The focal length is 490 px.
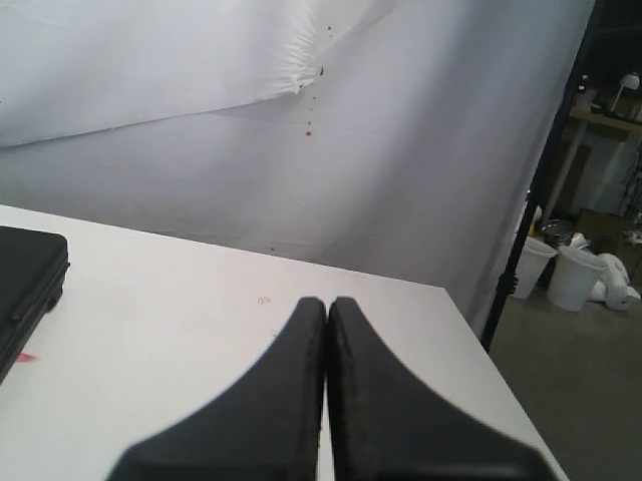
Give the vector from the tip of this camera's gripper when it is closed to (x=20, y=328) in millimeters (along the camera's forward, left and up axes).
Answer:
(276, 239, -52)

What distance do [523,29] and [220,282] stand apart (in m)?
0.736

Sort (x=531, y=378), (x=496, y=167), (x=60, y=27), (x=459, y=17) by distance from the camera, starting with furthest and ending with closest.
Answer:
(x=531, y=378) > (x=496, y=167) > (x=459, y=17) > (x=60, y=27)

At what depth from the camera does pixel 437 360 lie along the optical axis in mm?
569

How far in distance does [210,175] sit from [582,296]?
2495mm

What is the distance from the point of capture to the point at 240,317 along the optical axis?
55.3 cm

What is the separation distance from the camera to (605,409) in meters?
1.892

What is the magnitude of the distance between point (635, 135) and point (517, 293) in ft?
5.754

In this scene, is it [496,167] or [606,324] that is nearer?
[496,167]

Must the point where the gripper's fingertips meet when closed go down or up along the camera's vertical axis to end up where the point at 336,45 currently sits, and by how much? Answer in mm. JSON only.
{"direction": "up", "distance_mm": 356}

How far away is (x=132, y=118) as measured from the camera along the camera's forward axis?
910 millimetres

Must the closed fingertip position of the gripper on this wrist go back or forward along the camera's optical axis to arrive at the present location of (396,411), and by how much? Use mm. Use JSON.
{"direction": "back", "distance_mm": 52}

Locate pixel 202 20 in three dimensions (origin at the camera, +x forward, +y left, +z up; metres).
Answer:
(0.865, 0.205, 0.348)

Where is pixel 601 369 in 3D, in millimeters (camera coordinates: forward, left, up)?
(2190, -1233, -652)

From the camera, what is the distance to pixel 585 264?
8.895 ft

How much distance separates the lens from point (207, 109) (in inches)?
36.16

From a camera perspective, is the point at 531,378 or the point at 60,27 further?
the point at 531,378

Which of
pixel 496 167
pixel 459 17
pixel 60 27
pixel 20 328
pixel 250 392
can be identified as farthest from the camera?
pixel 496 167

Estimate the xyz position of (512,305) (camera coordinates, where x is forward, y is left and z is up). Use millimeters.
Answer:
(2625, -1012, -445)

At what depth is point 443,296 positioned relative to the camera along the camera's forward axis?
0.744 meters

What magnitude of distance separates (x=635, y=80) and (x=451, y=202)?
3363mm

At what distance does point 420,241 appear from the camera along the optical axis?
1.058m

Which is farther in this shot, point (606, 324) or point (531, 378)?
point (606, 324)

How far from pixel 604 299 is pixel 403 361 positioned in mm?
2814

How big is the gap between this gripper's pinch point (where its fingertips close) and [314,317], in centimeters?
2.2

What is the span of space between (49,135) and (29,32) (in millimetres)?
176

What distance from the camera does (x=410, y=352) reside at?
0.572 meters
